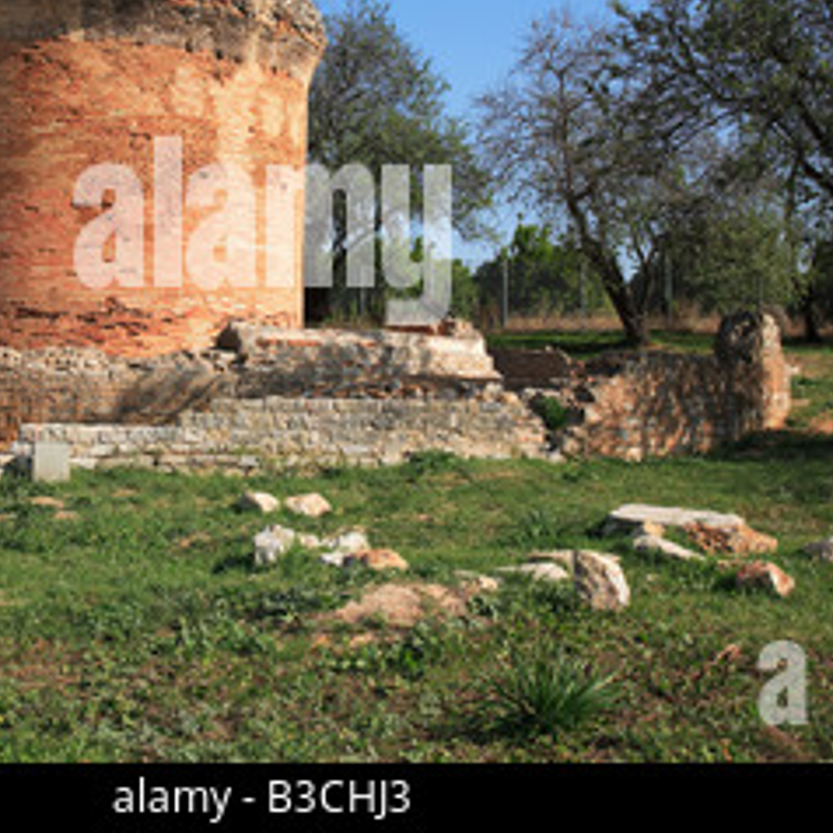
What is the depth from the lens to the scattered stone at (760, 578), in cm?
669.1
